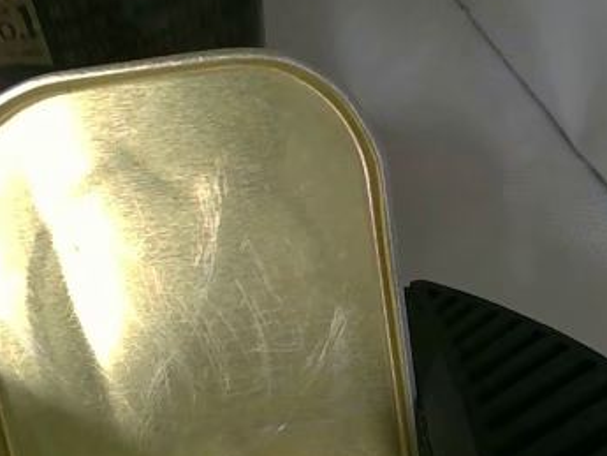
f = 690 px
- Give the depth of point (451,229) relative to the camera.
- 22.5 cm
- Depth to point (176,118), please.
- 8.5 cm
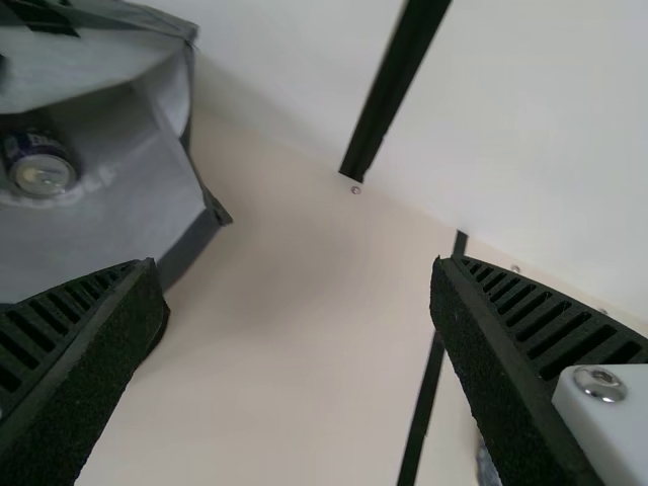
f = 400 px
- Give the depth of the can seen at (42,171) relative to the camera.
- 39.1 cm
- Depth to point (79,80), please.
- 26.8 cm
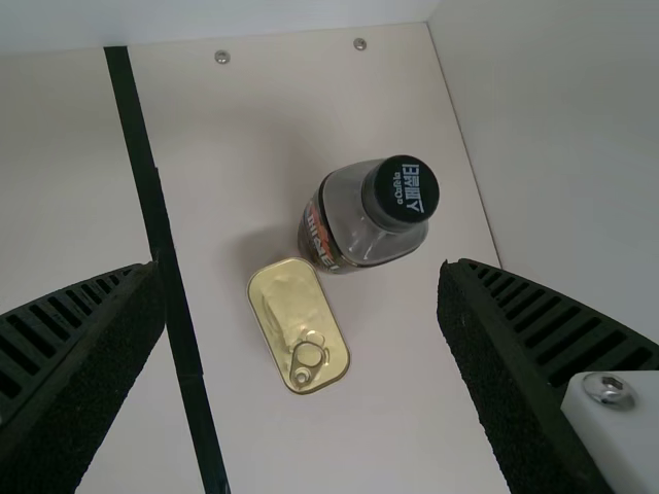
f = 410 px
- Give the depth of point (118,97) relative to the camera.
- 34.5 cm
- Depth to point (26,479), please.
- 6.1 cm
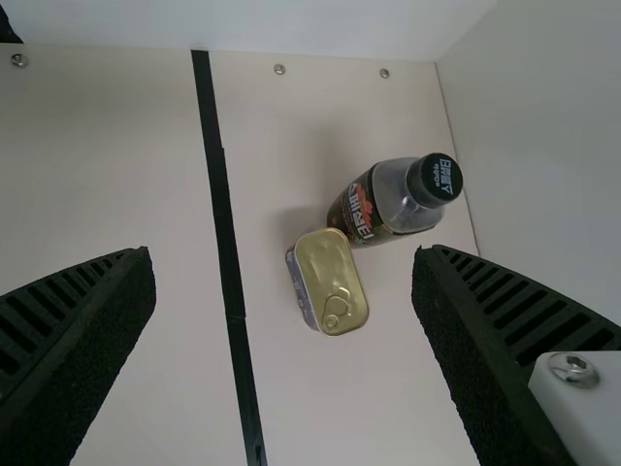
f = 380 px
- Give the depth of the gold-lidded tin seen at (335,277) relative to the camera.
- 36.5 cm
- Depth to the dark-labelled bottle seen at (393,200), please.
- 30.5 cm
